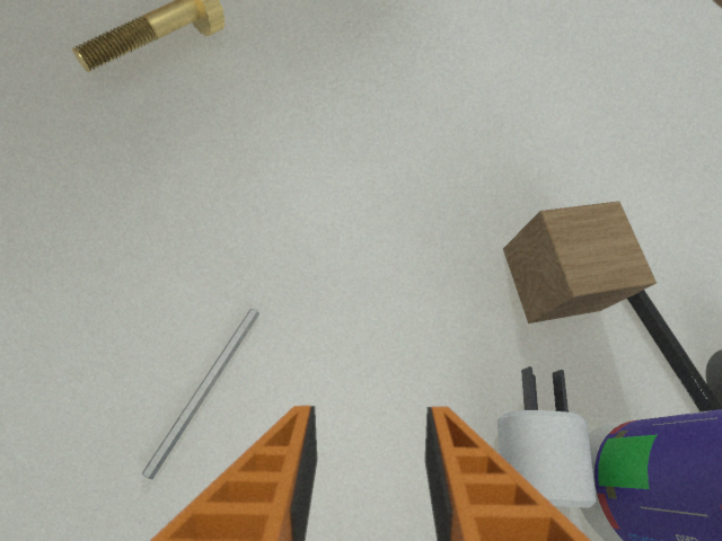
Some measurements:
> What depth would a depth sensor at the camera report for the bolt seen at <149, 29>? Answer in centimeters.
I'd say 22.5 centimetres.
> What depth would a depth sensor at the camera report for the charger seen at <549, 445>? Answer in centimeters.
I'd say 16.0 centimetres.
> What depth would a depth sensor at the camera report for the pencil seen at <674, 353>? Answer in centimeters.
I'd say 20.7 centimetres.
